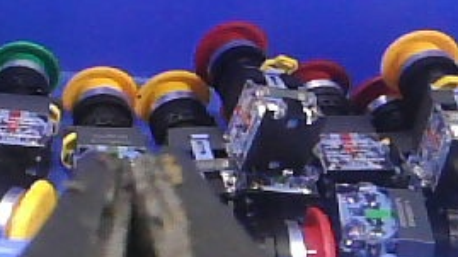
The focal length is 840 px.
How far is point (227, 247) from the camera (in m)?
0.085
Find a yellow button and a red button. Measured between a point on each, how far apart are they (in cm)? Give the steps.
Yellow button: at (421, 58), depth ≈ 41.7 cm
Red button: at (232, 50), depth ≈ 41.3 cm
Offset across the image ≈ 9.4 cm
Depth offset = 41.7 - 41.3 = 0.4 cm
Distance = √(offset across the image² + depth offset²) = √(9.4² + 0.4²) = 9.4 cm
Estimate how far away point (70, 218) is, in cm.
9.2
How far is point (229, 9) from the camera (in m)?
0.459
